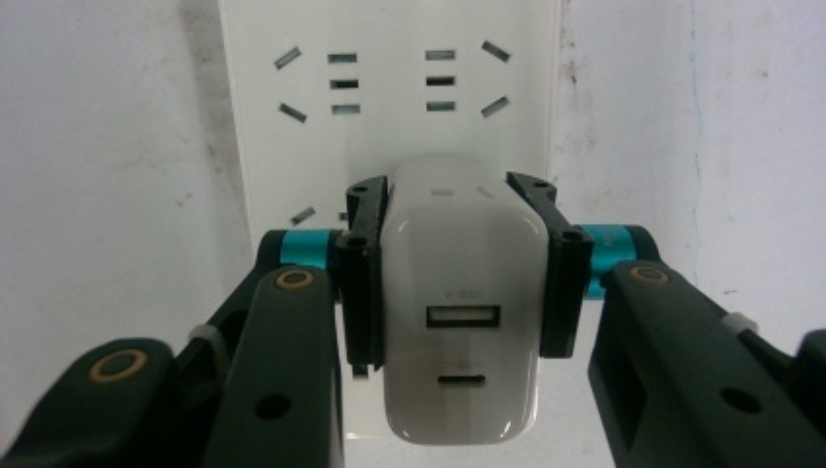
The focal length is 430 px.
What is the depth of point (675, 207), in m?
0.147
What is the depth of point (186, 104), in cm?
14.1
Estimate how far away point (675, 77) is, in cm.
13.6
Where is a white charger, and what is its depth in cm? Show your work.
Location: (462, 231)
Edges: (384, 300), (542, 300)
Size in pixels = 542 - 384 = 158 px
True size ≈ 3.1 cm
Distance = focal length × true size / size in pixels = 430 × 3.1 / 158 = 8.4 cm
